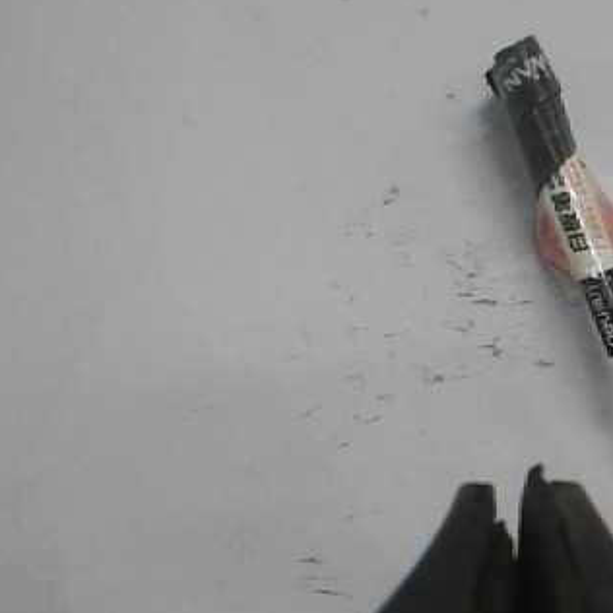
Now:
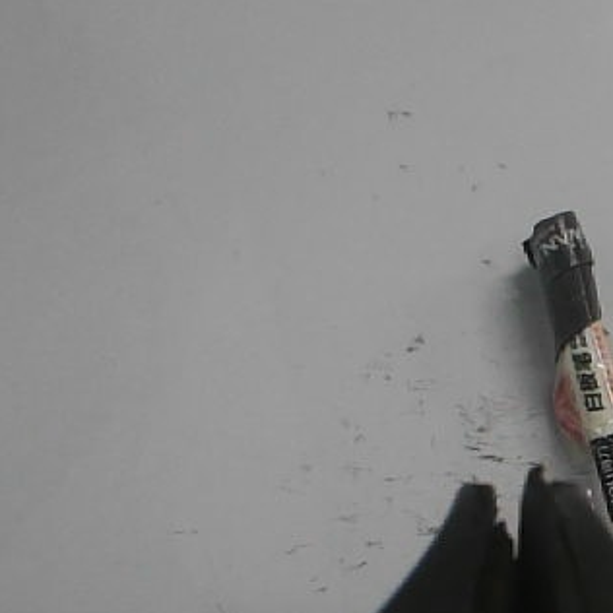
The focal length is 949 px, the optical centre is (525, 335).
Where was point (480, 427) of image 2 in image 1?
[469, 273]
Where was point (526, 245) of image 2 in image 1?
[489, 77]
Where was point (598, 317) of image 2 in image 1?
[573, 150]
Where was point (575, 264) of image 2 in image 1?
[542, 98]
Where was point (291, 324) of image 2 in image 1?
[261, 192]
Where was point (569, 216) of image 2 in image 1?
[530, 42]
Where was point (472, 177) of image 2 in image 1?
[420, 0]
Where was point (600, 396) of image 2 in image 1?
[584, 236]
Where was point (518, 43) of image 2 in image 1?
out of view
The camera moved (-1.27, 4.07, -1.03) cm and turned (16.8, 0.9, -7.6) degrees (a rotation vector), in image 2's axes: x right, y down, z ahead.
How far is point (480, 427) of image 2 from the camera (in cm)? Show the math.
In image 1: (469, 273)
Lens distortion: small
With the camera's turn undone = (469, 273) rotated by (-16.8, -0.9, 7.6) degrees = (443, 546)
Disparity in y = 546 - 427 = 119 px
Pixels from centre = 546 - 335 = 211 px
Depth = (focal length * move down - pixels from centre * move ahead) / disparity = (949 * 4.07 - 211 * (-1.03)) / 119 = (3862.43 - (-217.33)) / 119 = 4079.76 / 119 = 34.3 cm
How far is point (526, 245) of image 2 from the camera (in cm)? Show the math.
In image 1: (489, 77)
Lens distortion: small
With the camera's turn undone = (489, 77) rotated by (-16.8, -0.9, 7.6) degrees = (491, 357)
Disparity in y = 357 - 245 = 112 px
Pixels from centre = 357 - 335 = 22 px
Depth = (focal length * move down - pixels from centre * move ahead) / disparity = (949 * 4.07 - 22 * (-1.03)) / 112 = (3862.43 - (-22.66)) / 112 = 3885.09 / 112 = 34.7 cm
